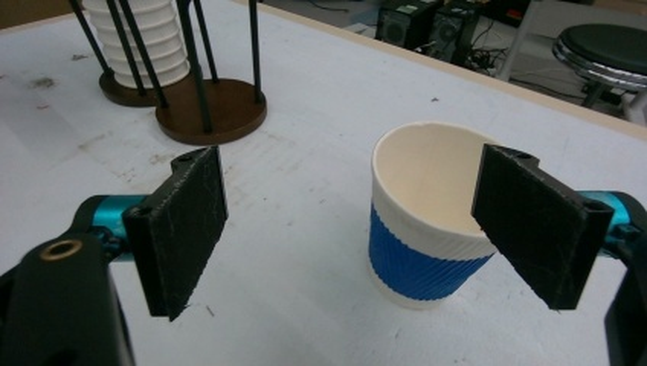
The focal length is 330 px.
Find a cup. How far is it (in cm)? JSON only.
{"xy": [431, 229], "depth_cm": 13.3}
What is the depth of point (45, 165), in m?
0.277
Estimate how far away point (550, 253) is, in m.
0.072
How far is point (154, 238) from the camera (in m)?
0.065
